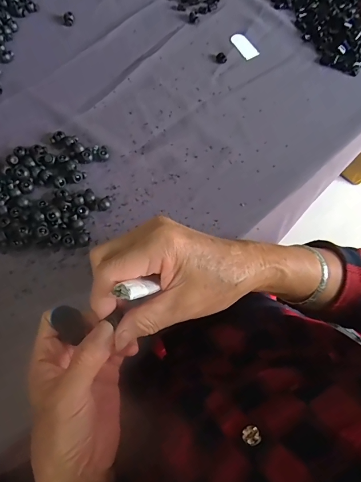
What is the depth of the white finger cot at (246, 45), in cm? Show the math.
Edges: (233, 34), (253, 58)
True size ≈ 4.6 cm
Apparent size = √((253 − 233)² + (58 − 34)²) = 31 px
Focal length ≈ 330 px
Depth = focal length × true size ÷ apparent size = 330 × 4.6 ÷ 31 = 49.0 cm
